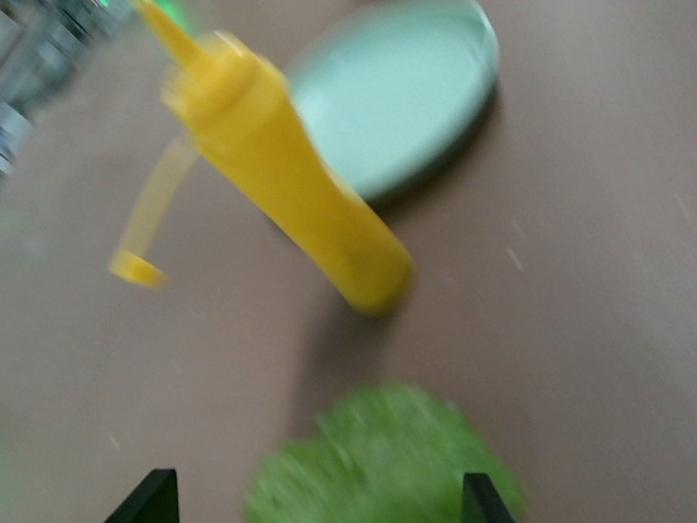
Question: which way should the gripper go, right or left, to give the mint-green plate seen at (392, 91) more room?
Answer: left

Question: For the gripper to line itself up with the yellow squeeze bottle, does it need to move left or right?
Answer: left

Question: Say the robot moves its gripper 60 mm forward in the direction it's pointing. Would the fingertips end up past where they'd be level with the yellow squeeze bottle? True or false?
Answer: True.

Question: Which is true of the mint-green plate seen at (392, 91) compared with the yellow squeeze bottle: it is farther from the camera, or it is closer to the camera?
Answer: farther

